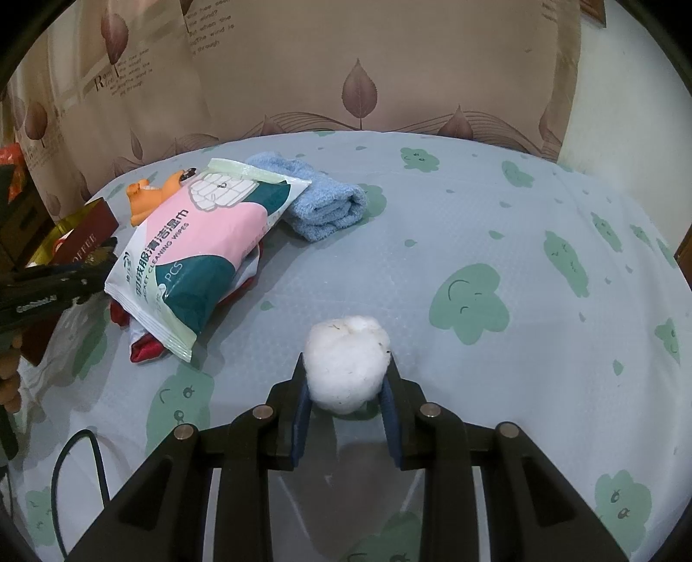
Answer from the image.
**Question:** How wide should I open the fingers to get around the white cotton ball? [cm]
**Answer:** 3.3 cm

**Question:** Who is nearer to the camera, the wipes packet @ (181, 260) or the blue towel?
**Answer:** the wipes packet

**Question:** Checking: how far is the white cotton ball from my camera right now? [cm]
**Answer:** 9.7 cm

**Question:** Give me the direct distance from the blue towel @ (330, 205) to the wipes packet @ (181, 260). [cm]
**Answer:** 10.1 cm

